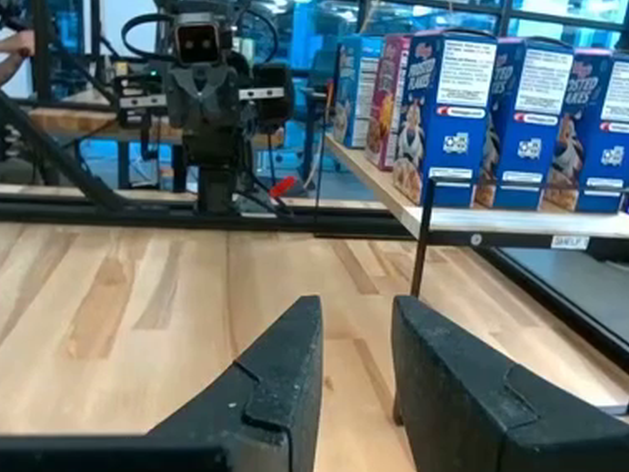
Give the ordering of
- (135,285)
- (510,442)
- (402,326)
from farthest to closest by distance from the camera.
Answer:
1. (135,285)
2. (402,326)
3. (510,442)

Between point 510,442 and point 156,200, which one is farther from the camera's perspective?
point 156,200

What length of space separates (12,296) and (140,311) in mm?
105

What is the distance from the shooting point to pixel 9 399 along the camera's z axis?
333 millimetres

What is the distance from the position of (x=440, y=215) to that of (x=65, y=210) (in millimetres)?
437

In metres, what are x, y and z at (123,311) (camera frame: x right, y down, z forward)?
(-0.157, 0.062, 0.442)

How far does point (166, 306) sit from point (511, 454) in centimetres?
42.7

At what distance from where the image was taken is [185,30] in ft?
1.718

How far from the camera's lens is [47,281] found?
1.542ft

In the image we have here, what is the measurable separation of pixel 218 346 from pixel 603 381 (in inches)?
12.13

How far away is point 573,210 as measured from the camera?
1.597ft

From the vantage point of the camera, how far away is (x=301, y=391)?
0.069m

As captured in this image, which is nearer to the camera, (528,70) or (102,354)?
(102,354)

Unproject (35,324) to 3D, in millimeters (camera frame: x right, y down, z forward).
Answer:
(-212, 67, 408)

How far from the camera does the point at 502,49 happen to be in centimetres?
44.7

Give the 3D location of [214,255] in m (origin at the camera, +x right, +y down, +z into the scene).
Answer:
(-0.104, 0.020, 0.562)

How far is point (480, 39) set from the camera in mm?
426

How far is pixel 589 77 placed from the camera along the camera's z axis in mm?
456

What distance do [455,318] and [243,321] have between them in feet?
0.639

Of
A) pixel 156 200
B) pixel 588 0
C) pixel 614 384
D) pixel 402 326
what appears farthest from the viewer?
pixel 588 0

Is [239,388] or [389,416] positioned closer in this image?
[239,388]

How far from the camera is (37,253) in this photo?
0.519 m

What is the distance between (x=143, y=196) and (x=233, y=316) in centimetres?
32.0
